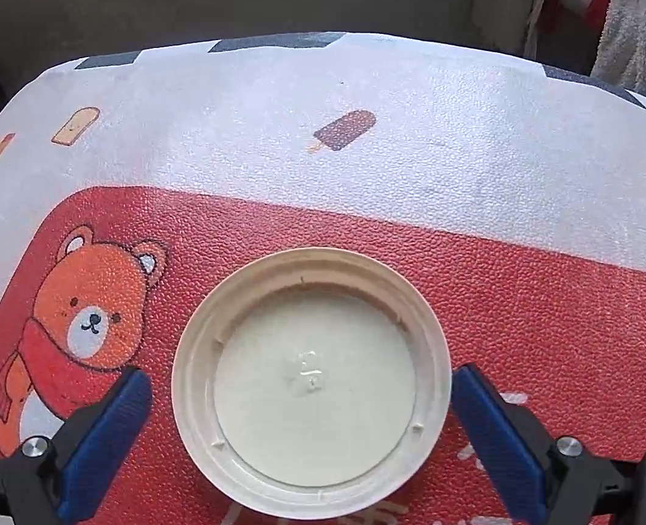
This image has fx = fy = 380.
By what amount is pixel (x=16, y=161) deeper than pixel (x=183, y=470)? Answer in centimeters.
12 cm
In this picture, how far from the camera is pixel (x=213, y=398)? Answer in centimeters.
12 cm
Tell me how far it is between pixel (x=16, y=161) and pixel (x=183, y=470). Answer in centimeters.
29 cm
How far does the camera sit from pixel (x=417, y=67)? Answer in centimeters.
21 cm
